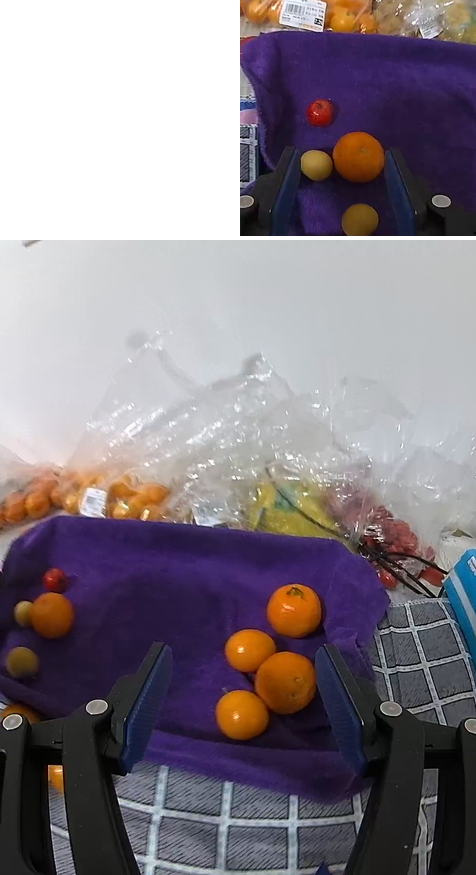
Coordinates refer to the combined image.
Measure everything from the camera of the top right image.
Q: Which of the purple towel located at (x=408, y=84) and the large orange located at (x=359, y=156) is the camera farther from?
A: The purple towel.
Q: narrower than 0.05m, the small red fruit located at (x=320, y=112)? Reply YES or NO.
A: YES.
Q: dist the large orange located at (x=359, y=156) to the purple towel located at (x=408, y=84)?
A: 0.119m.
